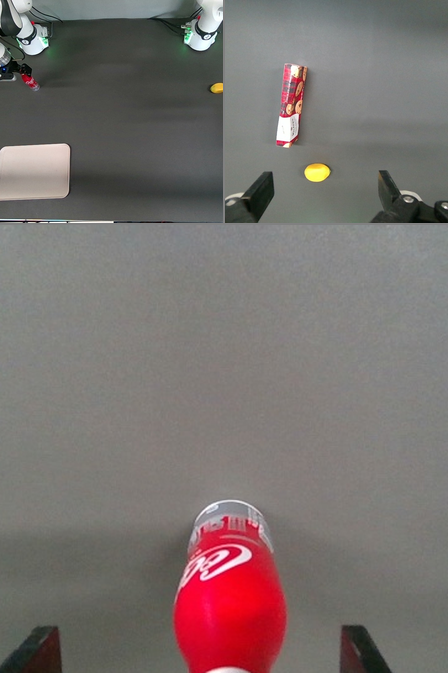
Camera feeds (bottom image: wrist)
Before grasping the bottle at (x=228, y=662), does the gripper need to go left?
No
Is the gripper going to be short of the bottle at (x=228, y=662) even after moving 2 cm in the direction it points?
No
